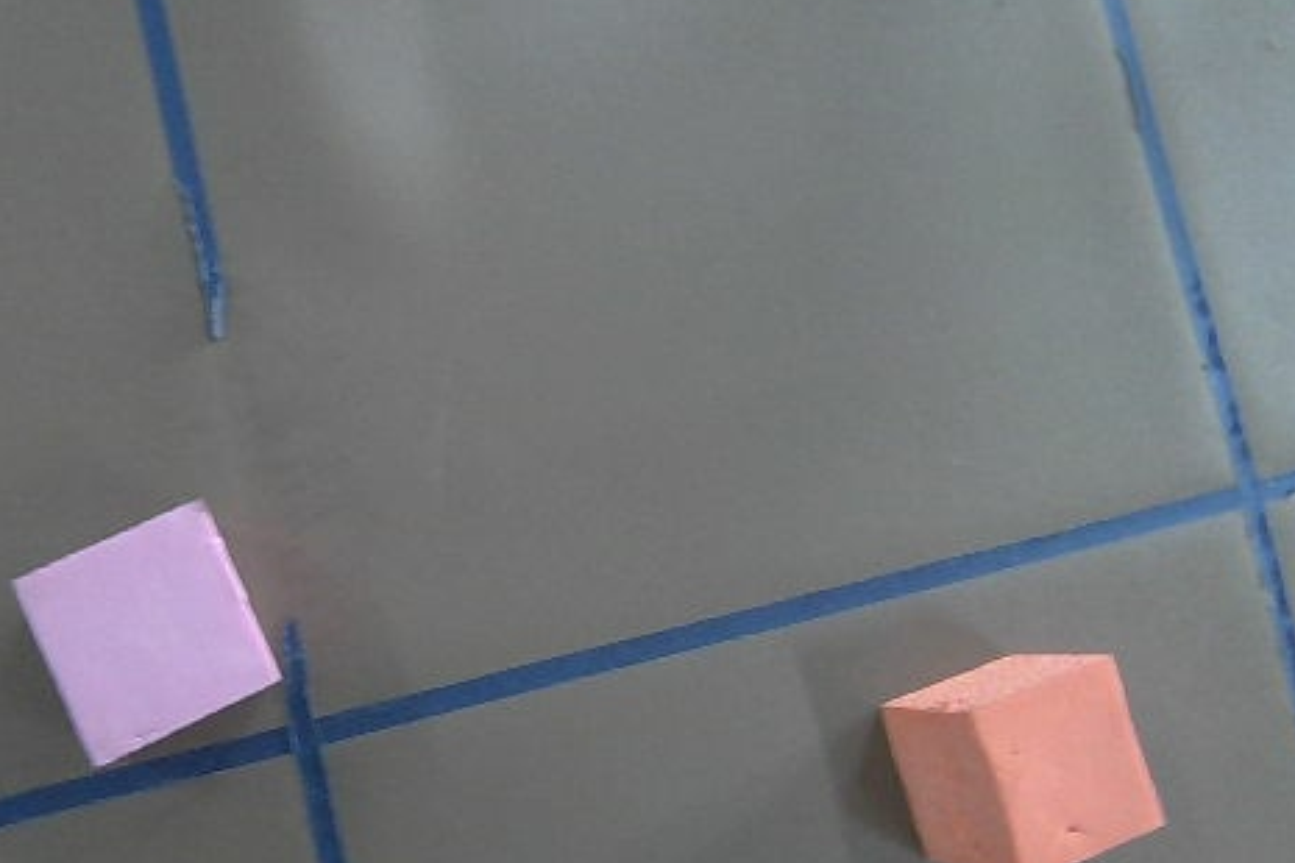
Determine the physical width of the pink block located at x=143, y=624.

Best guess: 59 mm.

